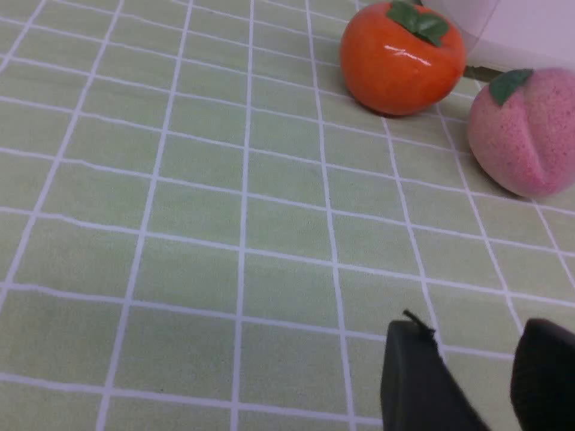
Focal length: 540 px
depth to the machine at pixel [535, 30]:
407 mm.
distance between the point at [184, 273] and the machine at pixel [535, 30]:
326 mm.
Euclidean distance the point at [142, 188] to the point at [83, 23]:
156 mm.
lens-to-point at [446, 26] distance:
365 mm.
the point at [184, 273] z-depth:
233 mm.
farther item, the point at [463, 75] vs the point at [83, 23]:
The point at [463, 75].
